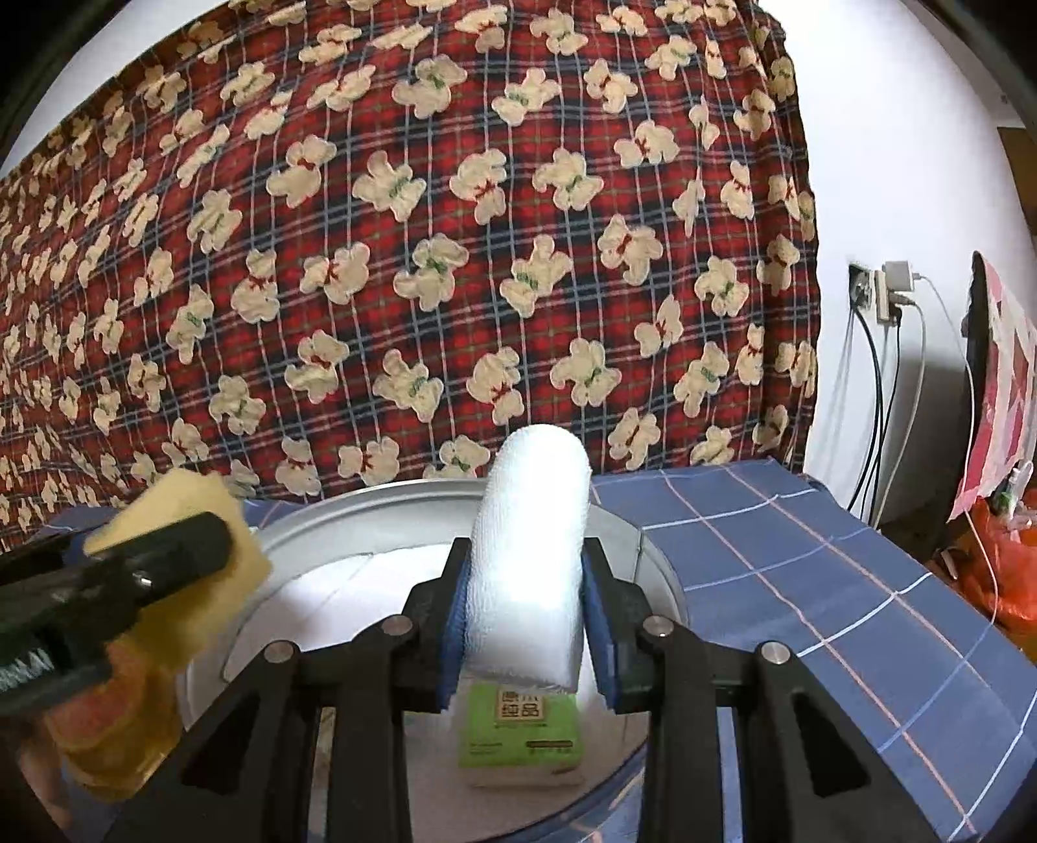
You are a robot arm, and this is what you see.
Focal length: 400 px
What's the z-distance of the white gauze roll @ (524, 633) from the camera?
About 86 mm.

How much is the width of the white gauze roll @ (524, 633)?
About 29 mm.

